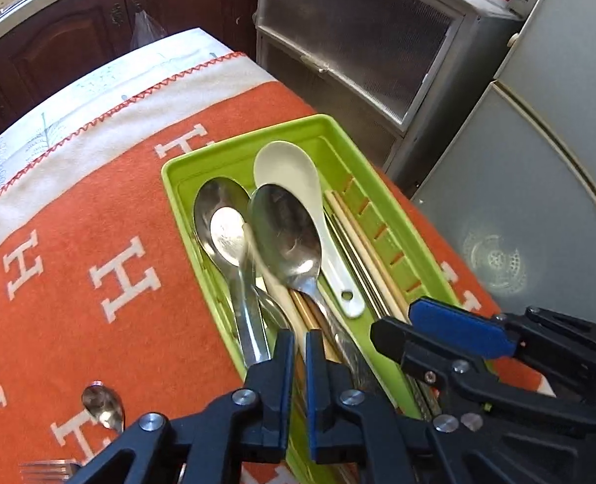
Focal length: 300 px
I need to know which of the small metal spoon at (227, 241) and the spot at (121, 39) is farther from the camera. Return JSON. -> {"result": "spot at (121, 39)"}
is there a lime-green tray here
Return JSON. -> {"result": true}
How far into the scene is the white ceramic spoon, counting from the camera? Report lengths in centimetres. Return JSON. -> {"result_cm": 20.0}
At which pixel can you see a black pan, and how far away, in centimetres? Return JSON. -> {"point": null, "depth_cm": null}
I'm trying to figure out if the spot at (334, 256) or the large metal spoon at (286, 236) is closer to the camera. Which? Return JSON. -> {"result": "large metal spoon at (286, 236)"}
